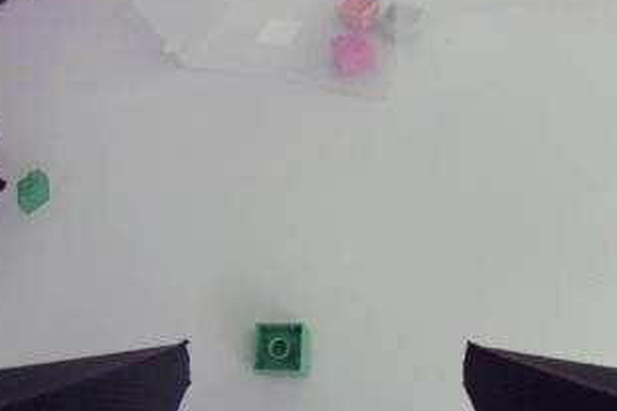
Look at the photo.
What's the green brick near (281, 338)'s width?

roughly 36mm

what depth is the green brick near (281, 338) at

roughly 274mm

